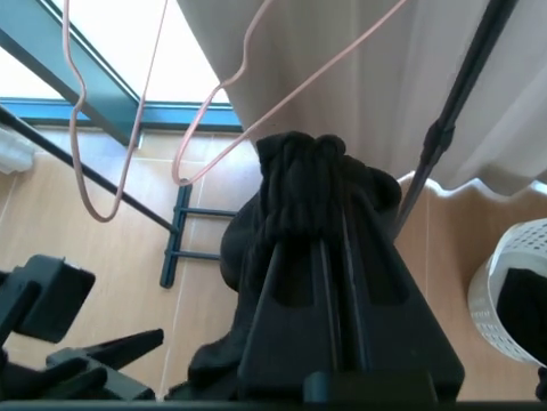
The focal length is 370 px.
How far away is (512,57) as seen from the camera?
2.149 ft

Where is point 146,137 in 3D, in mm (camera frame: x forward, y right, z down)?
(1593, -525, -285)

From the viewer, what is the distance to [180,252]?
1395 millimetres

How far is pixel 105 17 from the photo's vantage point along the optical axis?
1.140 metres

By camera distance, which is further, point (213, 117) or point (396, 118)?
point (213, 117)

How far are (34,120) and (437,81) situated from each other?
5.404ft

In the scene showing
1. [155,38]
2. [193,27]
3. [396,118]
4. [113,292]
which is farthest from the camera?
[113,292]

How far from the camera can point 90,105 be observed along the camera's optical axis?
1307 mm

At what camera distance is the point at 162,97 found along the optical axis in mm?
1526

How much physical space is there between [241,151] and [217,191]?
7.26 inches

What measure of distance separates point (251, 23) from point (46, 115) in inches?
51.68

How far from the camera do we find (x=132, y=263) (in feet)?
4.722

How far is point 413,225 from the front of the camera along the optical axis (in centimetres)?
127.2

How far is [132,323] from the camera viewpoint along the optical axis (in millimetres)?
1368

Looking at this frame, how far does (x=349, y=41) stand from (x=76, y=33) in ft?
3.073

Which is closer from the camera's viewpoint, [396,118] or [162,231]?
[396,118]

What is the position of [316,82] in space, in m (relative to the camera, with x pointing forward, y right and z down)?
(0.852, 0.102, -0.284)

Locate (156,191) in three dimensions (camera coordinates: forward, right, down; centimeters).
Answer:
(150.7, -45.6, -5.7)

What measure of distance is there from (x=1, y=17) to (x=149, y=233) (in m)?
0.785

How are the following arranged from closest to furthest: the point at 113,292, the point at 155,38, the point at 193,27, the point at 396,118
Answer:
the point at 193,27 → the point at 396,118 → the point at 155,38 → the point at 113,292

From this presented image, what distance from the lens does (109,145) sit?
5.332ft

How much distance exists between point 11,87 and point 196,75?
86.7 centimetres
